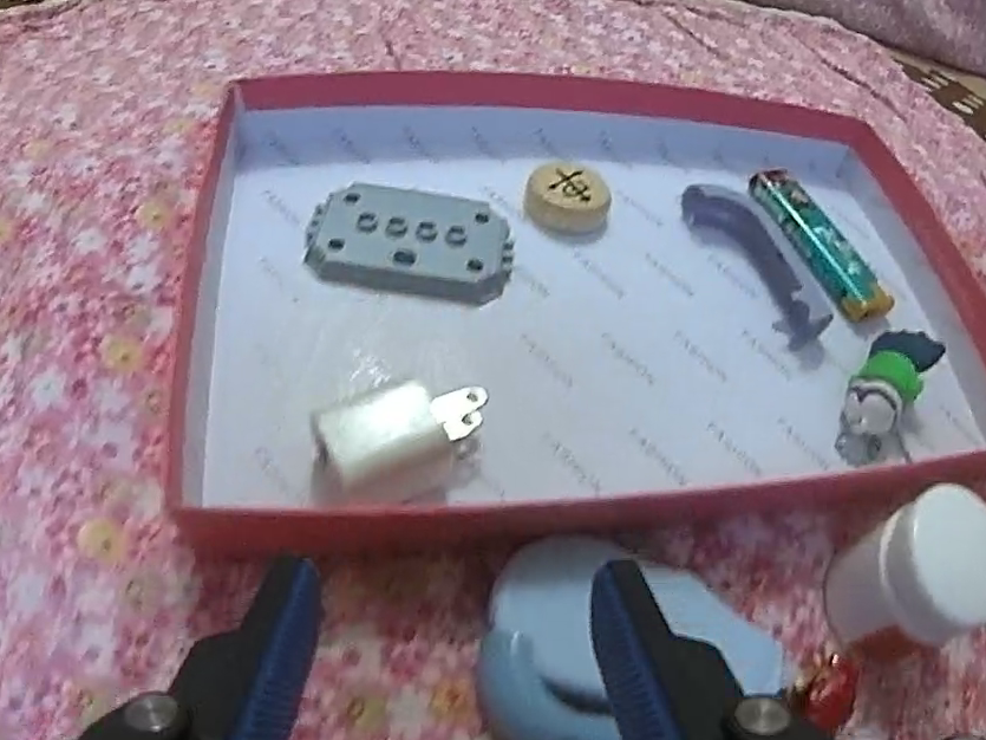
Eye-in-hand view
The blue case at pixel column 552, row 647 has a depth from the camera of 16 centimeters.
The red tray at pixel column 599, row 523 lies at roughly 18 centimeters from the camera.
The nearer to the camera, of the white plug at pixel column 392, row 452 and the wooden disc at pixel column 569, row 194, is the white plug.
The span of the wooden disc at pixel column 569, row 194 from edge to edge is 3 centimeters.
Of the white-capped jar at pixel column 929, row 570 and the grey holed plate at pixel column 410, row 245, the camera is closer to the white-capped jar.
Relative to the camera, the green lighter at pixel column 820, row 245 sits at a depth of 26 centimeters.
